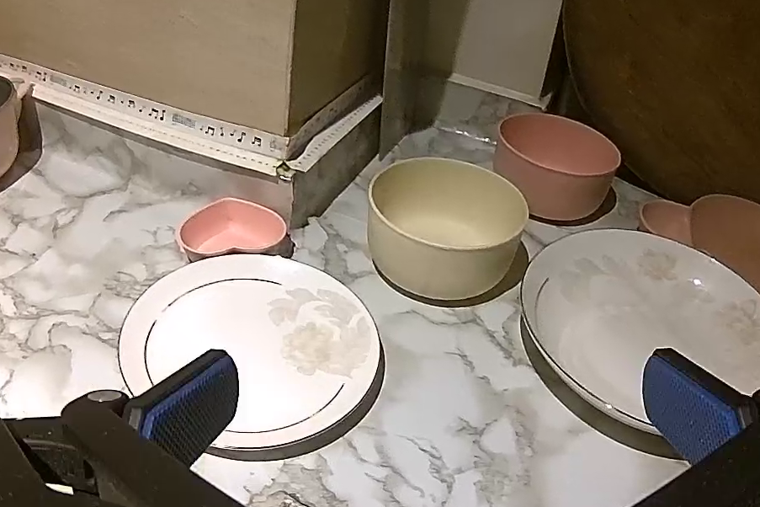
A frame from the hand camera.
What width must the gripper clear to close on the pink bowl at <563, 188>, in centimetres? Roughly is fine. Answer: About 10 cm.
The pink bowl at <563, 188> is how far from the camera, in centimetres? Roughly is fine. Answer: About 51 cm.
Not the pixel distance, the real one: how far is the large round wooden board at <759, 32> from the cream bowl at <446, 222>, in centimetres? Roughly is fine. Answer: About 33 cm.
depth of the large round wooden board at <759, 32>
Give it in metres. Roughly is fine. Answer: About 0.50 m.
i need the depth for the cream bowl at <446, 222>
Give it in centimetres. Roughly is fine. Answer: About 50 cm.
